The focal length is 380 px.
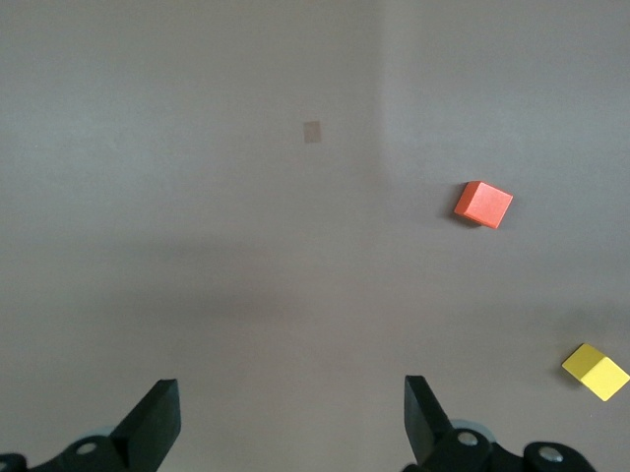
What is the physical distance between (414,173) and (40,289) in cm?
60.5

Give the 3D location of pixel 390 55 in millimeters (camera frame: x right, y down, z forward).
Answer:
(100, -256, 524)

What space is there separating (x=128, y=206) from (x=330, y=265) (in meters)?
0.316

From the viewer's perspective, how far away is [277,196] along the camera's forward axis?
55.9 centimetres

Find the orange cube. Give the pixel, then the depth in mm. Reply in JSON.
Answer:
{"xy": [482, 204], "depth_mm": 501}

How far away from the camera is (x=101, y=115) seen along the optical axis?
554 mm

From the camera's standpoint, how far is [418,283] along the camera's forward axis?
56.8 cm

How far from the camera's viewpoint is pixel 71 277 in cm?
59.2

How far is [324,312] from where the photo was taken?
58.1cm

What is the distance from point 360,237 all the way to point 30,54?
546 millimetres

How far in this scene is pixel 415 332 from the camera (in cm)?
57.9

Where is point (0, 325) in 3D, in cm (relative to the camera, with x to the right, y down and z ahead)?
(-51.2, 13.8, 61.0)

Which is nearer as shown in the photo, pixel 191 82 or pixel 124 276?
pixel 191 82

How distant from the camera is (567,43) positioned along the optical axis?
0.511m

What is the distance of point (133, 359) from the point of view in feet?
1.992

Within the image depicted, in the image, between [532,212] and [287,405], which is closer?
[532,212]

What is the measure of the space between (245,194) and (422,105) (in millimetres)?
282

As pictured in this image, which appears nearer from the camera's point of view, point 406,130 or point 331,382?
point 406,130
